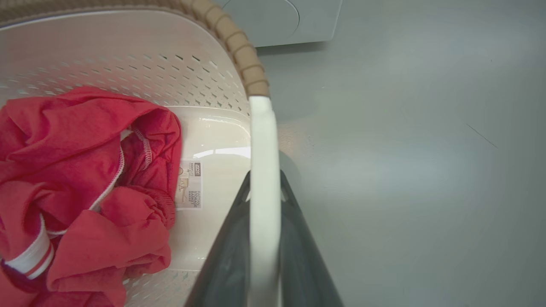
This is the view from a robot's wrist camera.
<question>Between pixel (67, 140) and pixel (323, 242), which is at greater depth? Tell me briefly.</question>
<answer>Depth comparison of pixel (67, 140) and pixel (323, 242): the farther is pixel (323, 242).</answer>
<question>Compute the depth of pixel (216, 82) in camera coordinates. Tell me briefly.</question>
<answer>Pixel (216, 82) is at a depth of 6.6 in.</answer>
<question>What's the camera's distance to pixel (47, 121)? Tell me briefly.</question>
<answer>The depth of pixel (47, 121) is 6.0 in.</answer>
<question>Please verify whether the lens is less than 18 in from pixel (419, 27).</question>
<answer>Yep</answer>
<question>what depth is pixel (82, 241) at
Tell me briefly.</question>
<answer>Relative to the camera, pixel (82, 241) sits at a depth of 5.3 in.</answer>
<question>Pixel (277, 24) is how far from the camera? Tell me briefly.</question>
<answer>In camera coordinates, pixel (277, 24) has a depth of 8.4 in.</answer>
